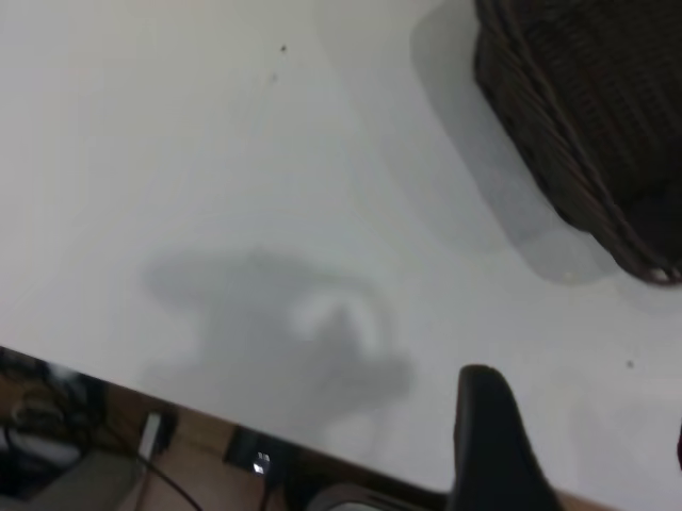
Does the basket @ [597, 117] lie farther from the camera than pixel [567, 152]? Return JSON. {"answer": true}
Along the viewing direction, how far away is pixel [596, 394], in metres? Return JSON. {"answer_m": 0.429}
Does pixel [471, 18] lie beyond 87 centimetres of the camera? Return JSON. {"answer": false}
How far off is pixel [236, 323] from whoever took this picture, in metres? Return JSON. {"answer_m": 0.404}
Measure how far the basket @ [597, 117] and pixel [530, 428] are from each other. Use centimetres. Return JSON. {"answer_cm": 21.0}
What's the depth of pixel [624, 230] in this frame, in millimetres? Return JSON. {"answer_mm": 335}
